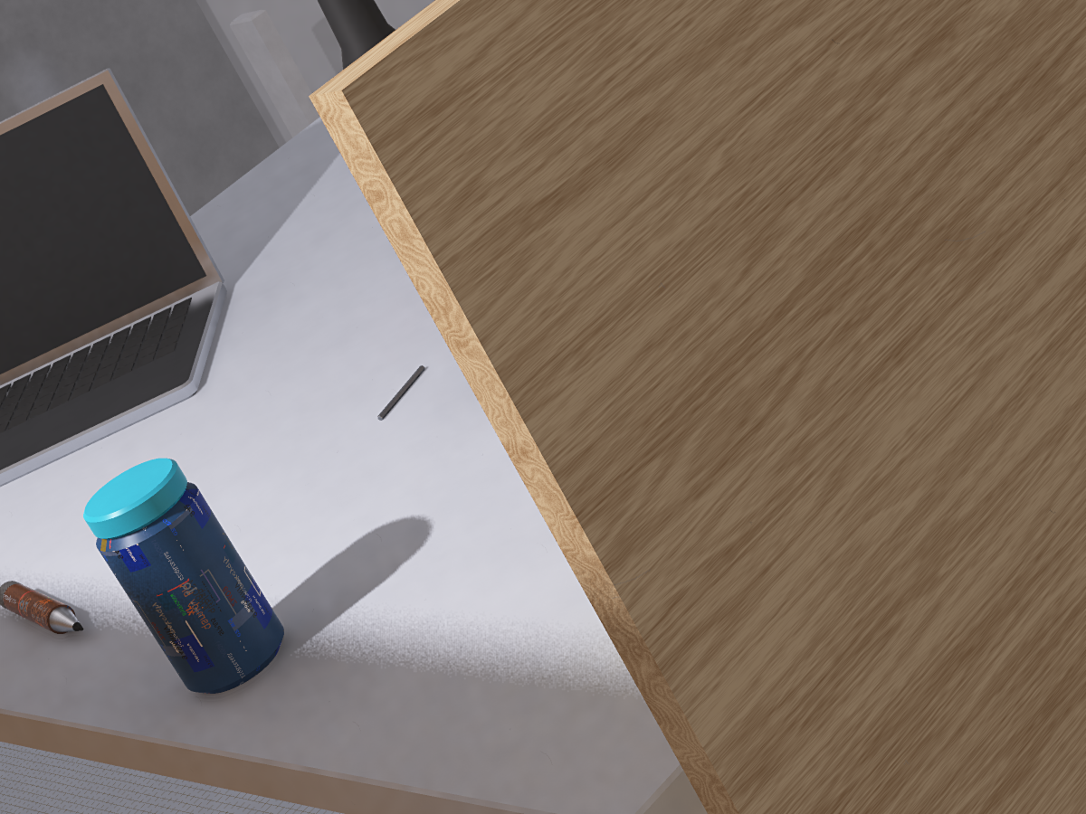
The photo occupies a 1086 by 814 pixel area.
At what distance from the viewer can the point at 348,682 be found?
1.333 m

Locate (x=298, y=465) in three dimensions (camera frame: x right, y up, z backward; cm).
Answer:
(-16.0, -3.8, -164.2)

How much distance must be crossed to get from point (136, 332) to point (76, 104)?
0.188m

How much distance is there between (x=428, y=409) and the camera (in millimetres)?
1619

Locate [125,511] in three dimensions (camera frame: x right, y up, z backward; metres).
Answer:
(-0.223, -0.056, -1.346)

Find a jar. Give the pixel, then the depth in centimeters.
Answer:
(184, 576), 136.1 centimeters

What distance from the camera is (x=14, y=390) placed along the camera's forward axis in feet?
6.723

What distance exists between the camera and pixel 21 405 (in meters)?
2.004

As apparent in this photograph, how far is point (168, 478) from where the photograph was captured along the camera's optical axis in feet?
4.453

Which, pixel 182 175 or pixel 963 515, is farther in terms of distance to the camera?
pixel 182 175

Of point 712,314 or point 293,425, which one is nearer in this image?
point 712,314

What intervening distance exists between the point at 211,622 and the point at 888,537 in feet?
1.523

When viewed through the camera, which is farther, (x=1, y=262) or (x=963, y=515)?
(x=1, y=262)

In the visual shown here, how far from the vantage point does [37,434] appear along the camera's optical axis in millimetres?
1921

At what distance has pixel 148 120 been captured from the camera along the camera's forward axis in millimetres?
4082

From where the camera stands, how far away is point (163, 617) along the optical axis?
4.498 ft

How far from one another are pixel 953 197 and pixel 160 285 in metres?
1.092

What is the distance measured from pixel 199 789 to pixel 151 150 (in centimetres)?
131.5
